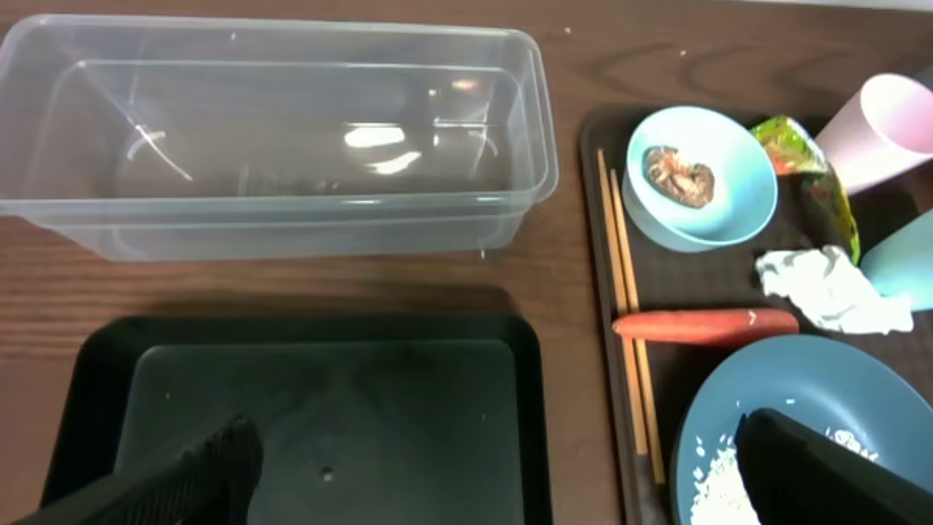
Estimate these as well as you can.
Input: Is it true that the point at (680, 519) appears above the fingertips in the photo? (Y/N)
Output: N
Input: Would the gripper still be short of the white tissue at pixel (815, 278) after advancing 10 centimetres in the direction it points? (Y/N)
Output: Y
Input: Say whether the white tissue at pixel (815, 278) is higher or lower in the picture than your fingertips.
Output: higher
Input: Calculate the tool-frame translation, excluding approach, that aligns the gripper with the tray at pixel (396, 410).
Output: 7.0 centimetres to the left; 16.5 centimetres down
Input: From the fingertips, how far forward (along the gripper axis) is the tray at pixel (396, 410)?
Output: 18.5 centimetres
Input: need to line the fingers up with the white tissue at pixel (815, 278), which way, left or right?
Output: right
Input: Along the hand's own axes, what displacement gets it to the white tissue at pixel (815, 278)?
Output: 24.3 centimetres to the right; 11.3 centimetres down; 27.3 centimetres forward
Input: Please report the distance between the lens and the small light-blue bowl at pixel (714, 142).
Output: 41.2 centimetres
